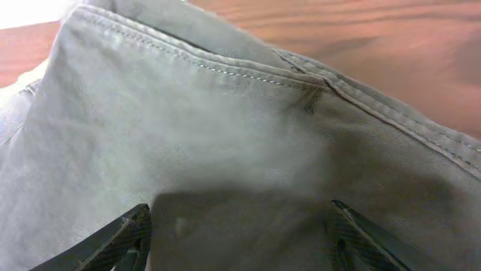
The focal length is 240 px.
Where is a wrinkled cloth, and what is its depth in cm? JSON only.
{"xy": [192, 121], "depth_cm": 12.3}
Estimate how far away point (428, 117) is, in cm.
11.0
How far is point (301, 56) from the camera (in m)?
0.128
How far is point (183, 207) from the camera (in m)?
0.110
